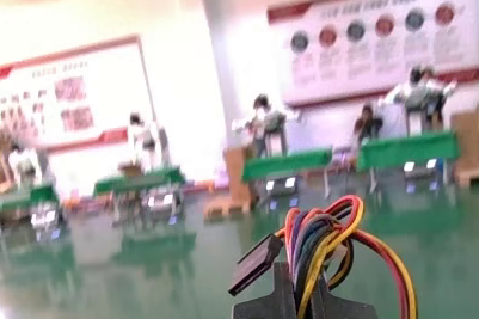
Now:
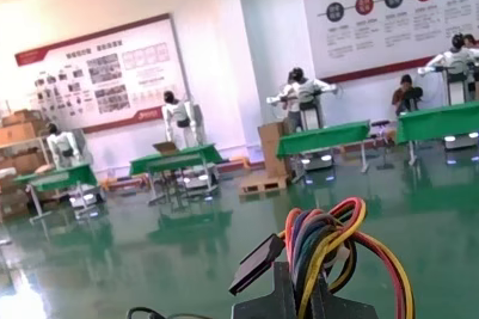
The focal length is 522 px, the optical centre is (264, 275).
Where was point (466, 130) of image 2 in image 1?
[424, 159]
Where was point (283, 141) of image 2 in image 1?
[248, 166]
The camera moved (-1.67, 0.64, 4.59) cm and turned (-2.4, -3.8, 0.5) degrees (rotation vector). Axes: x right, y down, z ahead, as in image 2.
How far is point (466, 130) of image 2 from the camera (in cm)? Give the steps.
Match in image 1: (424, 159)
Lens distortion: small
With the camera's turn undone = (424, 159) rotated by (2.4, 3.8, -0.5) degrees = (463, 131)
Disparity in x = 463 - 466 = -3 px, too small to triangulate
Estimated depth ≈ 618.0 cm
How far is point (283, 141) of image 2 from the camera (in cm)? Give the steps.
Match in image 1: (248, 166)
Lens distortion: small
With the camera's turn undone = (248, 166) rotated by (2.4, 3.8, -0.5) degrees = (282, 143)
Disparity in y = 143 - 141 = 2 px, too small to triangulate
Estimated depth ≈ 647.9 cm
